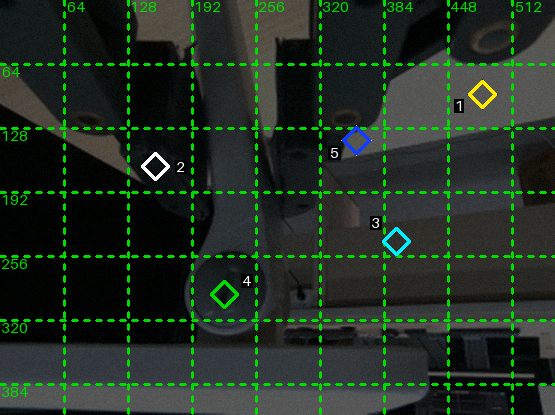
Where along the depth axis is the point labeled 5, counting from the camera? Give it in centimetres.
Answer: 55.9 cm
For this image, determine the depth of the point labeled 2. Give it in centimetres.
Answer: 8.1 cm
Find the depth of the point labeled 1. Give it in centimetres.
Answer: 46.1 cm
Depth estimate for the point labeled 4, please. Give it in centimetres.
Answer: 7.4 cm
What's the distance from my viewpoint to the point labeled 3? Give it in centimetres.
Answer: 169.8 cm
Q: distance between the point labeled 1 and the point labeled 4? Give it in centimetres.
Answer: 47.7 cm
